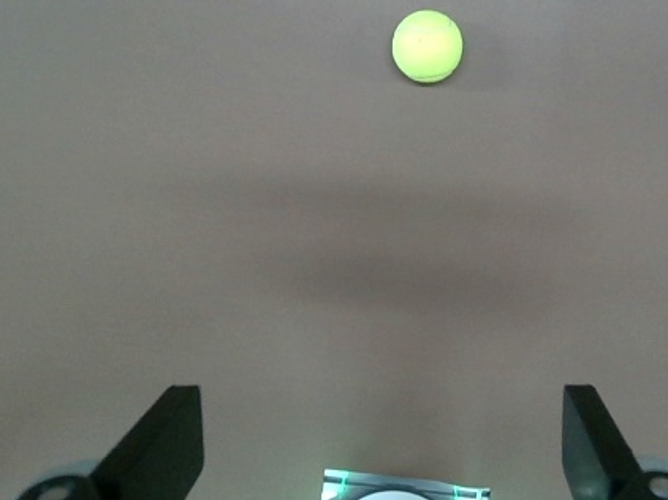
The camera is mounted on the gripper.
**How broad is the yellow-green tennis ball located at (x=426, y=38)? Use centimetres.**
6.4 centimeters

